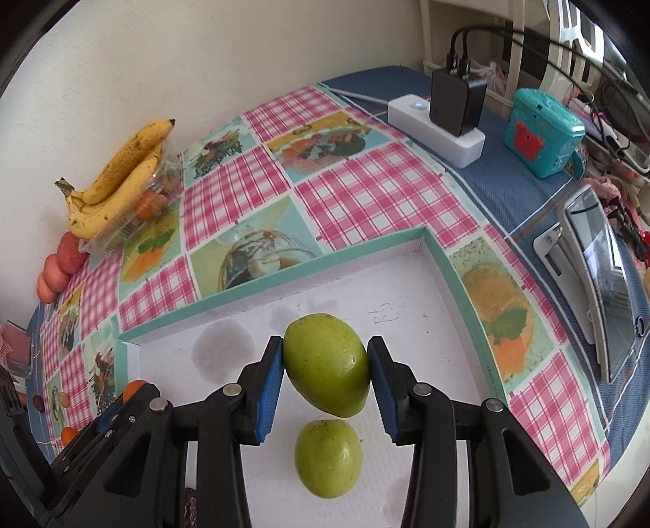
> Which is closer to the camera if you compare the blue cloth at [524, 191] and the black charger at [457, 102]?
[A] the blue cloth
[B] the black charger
[B]
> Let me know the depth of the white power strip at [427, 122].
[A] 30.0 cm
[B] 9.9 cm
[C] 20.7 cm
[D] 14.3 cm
[C]
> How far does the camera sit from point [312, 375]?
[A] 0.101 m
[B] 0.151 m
[A]
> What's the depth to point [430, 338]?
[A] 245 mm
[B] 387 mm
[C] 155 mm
[C]
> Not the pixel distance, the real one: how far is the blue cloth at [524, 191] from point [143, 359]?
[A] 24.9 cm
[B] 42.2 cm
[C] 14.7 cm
[B]
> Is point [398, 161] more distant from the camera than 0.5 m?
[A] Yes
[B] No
[B]
